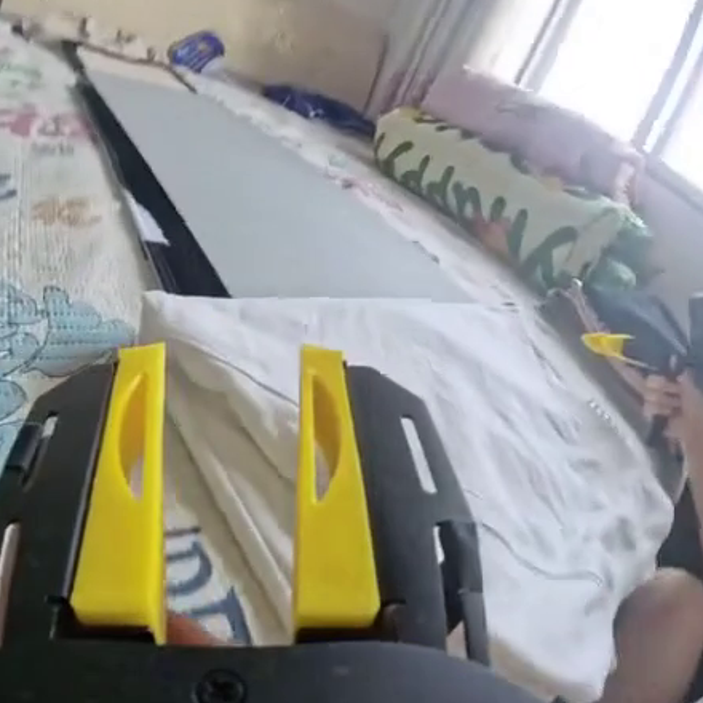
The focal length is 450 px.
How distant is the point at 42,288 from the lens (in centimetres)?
34.9

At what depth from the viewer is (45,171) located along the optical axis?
517 mm

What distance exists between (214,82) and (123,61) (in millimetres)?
613

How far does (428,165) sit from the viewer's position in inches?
73.61

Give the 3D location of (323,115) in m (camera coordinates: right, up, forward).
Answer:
(-0.117, 1.459, 2.576)

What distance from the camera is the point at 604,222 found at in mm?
1429

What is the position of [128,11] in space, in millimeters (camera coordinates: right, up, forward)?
(-1168, 1997, 1914)

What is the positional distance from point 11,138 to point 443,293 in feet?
2.74

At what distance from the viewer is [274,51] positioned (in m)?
2.61

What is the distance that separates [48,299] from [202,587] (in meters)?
0.29

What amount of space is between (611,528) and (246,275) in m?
0.56

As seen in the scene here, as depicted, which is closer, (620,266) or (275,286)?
(275,286)

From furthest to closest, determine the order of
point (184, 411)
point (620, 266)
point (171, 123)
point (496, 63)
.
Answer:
point (496, 63) → point (620, 266) → point (171, 123) → point (184, 411)

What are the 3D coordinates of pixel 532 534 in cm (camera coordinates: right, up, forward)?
(18.7, -17.8, 41.8)

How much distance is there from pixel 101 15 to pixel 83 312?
8.647ft

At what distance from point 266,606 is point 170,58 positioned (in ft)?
9.44

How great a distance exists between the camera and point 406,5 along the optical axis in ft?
9.07

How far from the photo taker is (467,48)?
2.33 m

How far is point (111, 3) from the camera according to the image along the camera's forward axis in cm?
182.5

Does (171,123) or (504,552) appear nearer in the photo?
(504,552)

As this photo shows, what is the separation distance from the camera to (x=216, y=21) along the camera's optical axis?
226.1 centimetres

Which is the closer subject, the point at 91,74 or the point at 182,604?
the point at 182,604

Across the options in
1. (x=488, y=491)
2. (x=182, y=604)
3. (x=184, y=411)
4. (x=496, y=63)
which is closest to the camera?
(x=182, y=604)
